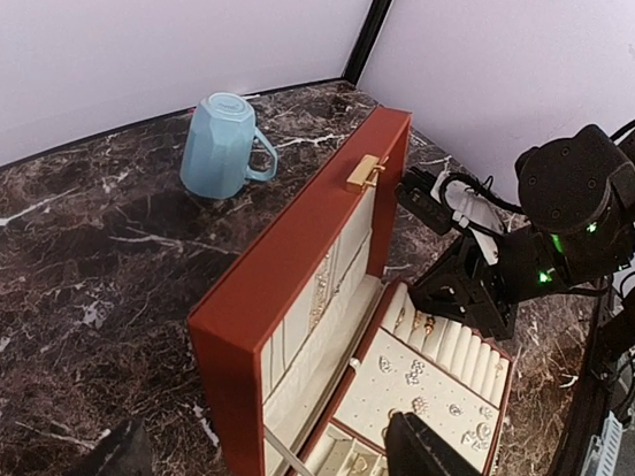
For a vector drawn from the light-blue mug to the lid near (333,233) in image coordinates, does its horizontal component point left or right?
right
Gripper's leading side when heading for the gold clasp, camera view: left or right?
right
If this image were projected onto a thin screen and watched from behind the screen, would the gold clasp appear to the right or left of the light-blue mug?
left
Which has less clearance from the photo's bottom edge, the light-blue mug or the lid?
the lid
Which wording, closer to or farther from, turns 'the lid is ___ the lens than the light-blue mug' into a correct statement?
closer to
